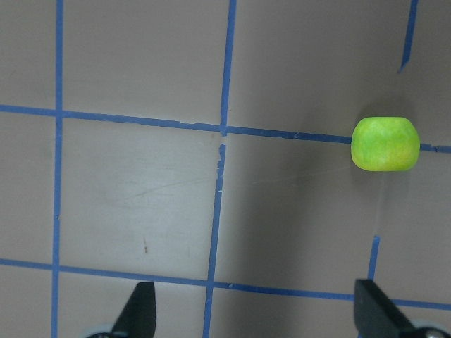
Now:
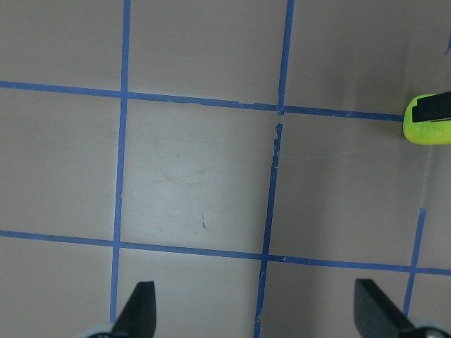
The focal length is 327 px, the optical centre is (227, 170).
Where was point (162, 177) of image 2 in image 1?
[101, 199]
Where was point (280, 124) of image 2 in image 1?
[223, 146]
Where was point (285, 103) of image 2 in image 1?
[228, 124]
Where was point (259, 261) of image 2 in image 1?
[204, 288]
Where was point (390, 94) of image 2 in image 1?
[340, 115]
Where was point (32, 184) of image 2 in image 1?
out of view
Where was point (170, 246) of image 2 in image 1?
[111, 271]
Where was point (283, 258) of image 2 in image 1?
[230, 285]
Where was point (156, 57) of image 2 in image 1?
[92, 74]
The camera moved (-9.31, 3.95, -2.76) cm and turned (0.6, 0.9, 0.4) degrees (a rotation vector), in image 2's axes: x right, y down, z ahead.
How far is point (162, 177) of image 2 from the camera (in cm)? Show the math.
Match in image 1: (101, 199)
Lens distortion: small
Corrected for the turn = (101, 199) rotated by (-0.6, -0.9, -0.4) degrees = (95, 204)
Parallax in x = 95 − 162 = -67 px
Pixels from centre = 95 − 227 = -132 px
Depth = (focal length × move right − pixels from centre × move ahead) ÷ parallax = (327 × (-9.31) − (-132) × (-2.76)) ÷ (-67) = (-3044.37 − 364.32) ÷ (-67) = -3408.69 ÷ (-67) = 50.9 cm
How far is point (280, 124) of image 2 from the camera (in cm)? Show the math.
Match in image 1: (223, 146)
Lens distortion: small
Corrected for the turn = (223, 146) rotated by (-0.6, -0.9, -0.4) degrees = (218, 149)
Parallax in x = 218 − 280 = -62 px
Pixels from centre = 218 − 227 = -9 px
Depth = (focal length × move right − pixels from centre × move ahead) ÷ parallax = (327 × (-9.31) − (-9) × (-2.76)) ÷ (-62) = (-3044.37 − 24.84) ÷ (-62) = -3069.21 ÷ (-62) = 49.5 cm
